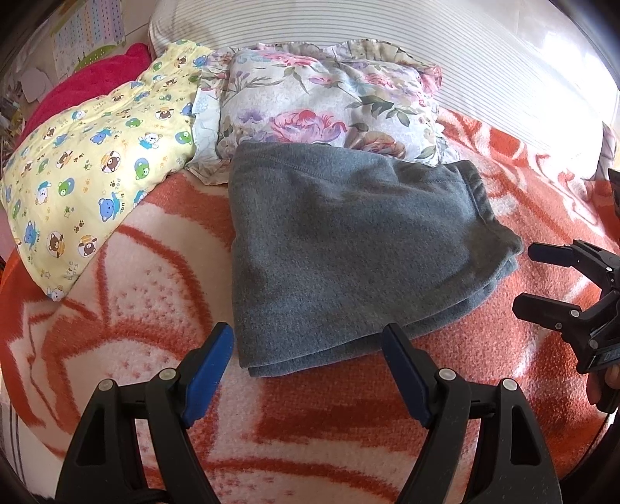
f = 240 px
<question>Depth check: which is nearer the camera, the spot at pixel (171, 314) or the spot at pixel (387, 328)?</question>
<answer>spot at pixel (387, 328)</answer>
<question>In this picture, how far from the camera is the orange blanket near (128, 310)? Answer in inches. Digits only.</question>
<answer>8.4</answer>
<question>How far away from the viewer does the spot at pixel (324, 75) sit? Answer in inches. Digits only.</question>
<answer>12.2</answer>
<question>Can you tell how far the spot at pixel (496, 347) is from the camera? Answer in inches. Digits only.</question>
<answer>7.4</answer>
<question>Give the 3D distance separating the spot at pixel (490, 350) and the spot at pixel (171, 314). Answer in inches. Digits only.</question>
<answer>13.5</answer>
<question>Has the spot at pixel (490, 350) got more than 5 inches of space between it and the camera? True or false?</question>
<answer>true</answer>
